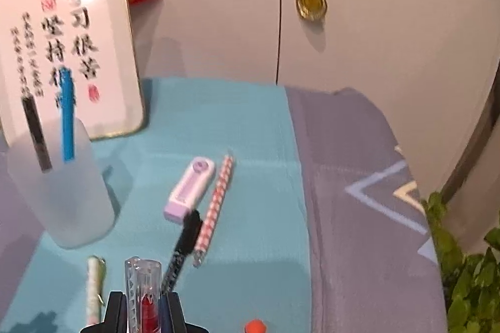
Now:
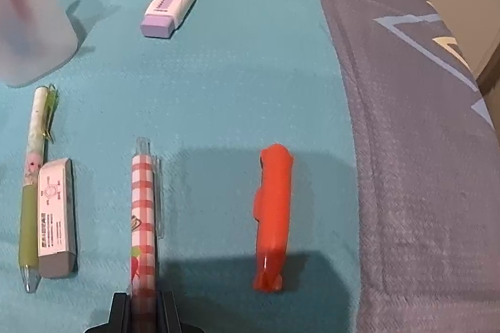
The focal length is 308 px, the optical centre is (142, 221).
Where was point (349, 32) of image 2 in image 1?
[321, 208]
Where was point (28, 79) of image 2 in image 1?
[76, 244]
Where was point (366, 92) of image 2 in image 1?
[326, 265]
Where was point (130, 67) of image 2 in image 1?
[157, 249]
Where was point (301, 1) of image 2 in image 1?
[287, 180]
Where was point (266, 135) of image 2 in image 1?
[250, 310]
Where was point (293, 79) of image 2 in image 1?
[273, 262]
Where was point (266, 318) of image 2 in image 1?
out of view
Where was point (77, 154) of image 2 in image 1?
hidden
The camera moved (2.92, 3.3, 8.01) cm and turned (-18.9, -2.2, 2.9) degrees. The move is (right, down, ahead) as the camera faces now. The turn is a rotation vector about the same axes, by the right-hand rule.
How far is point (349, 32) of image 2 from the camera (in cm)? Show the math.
Match in image 1: (321, 208)
Lens distortion: too large to triangulate
Depth by eye: about 15.1 cm
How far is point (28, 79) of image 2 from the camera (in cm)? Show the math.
Match in image 1: (76, 244)
Lens distortion: too large to triangulate
Depth by eye: about 18.8 cm
